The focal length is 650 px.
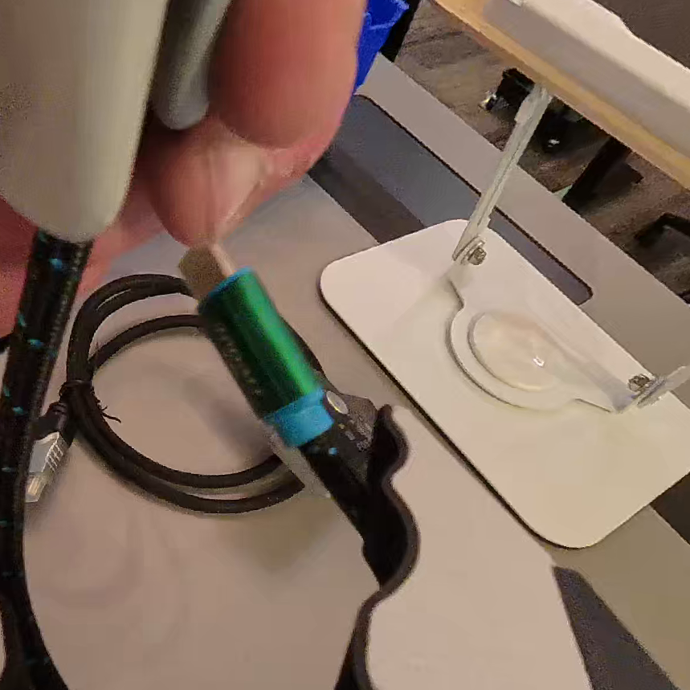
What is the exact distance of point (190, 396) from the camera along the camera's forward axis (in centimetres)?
34.4

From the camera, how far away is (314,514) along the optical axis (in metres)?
0.326

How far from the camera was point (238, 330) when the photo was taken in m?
0.111

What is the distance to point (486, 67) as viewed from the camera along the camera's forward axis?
2.560 meters

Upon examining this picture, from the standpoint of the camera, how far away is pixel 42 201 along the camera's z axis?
5.4 centimetres

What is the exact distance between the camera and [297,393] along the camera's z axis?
0.113 m

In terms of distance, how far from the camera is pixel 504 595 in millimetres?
86

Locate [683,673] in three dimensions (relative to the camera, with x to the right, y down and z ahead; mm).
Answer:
(162, 166, 345)

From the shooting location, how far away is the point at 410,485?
10.7cm

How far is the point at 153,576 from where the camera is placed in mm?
270
